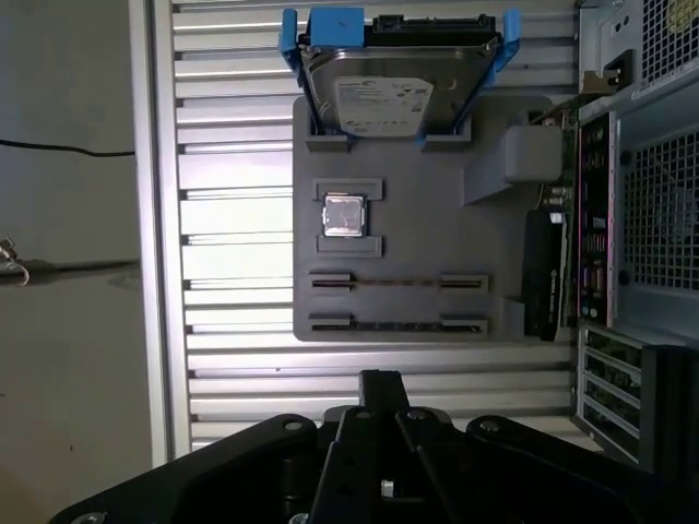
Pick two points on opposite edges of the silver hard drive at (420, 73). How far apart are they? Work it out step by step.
Real size ≈ 11.1 cm
Edge pixels: (292, 71), (495, 75)
Apparent size = √((495 − 292)² + (75 − 71)²) = 203 px
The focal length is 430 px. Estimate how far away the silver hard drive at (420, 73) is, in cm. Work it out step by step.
Distance from the camera = focal length × real size ÷ apparent size = 430 × 11.1 ÷ 203 = 23.5 cm
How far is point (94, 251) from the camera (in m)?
1.194
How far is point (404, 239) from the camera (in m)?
0.361
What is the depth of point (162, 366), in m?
0.380
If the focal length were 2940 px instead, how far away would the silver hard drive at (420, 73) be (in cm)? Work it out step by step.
Distance from the camera = focal length × real size ÷ apparent size = 2940 × 11.1 ÷ 203 = 160.8 cm
